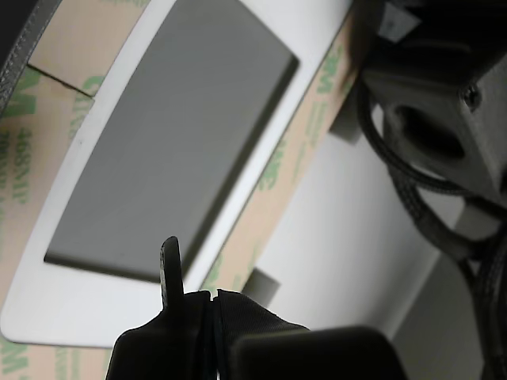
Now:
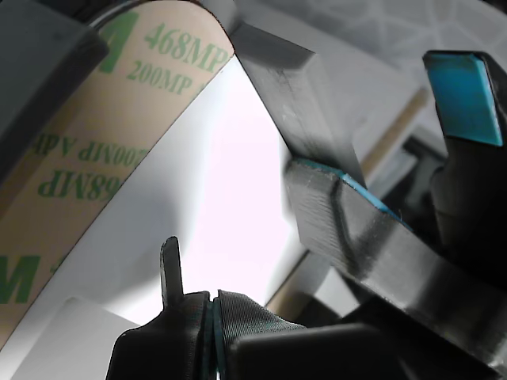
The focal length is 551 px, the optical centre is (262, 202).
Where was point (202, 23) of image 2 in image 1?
out of view
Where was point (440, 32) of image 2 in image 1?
out of view
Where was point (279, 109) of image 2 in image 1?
out of view
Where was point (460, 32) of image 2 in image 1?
out of view
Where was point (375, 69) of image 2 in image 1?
out of view
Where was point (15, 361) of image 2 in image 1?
[158, 19]
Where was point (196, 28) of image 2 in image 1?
out of view
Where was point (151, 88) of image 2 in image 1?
out of view
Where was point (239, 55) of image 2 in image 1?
out of view
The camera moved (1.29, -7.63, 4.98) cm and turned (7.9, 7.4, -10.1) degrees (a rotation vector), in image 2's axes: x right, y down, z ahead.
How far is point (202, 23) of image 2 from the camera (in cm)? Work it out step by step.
Same point in image 1: out of view, so can't triangulate
Depth ≈ 9.8 cm
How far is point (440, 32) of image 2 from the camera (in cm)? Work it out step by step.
Same point in image 1: out of view, so can't triangulate
Depth ≈ 204.3 cm
